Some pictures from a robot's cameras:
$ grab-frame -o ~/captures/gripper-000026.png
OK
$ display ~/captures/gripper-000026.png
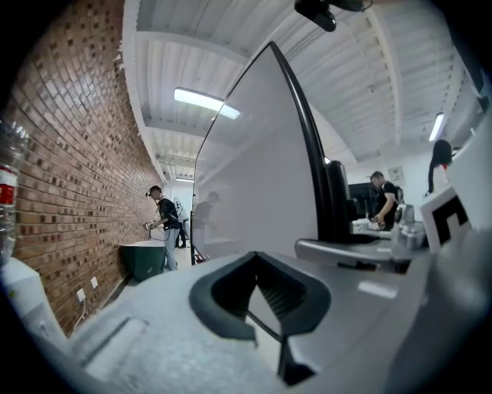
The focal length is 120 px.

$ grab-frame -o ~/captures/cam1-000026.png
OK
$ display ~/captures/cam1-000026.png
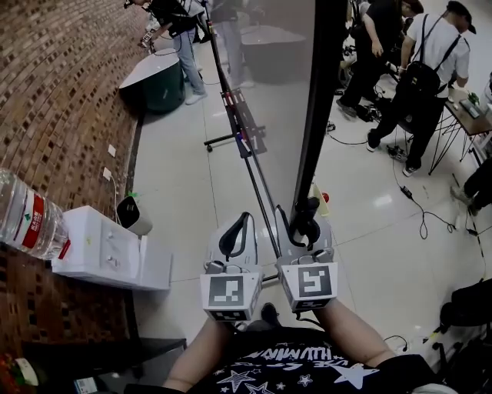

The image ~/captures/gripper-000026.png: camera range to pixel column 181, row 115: 5.4ft
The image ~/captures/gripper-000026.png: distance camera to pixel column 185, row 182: 10.5ft
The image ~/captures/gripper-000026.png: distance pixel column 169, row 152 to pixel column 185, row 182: 3.3ft
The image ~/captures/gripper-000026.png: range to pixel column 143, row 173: 5.9ft
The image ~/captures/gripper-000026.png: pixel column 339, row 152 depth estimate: 8.0ft
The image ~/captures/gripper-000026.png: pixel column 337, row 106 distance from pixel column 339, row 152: 4.9ft
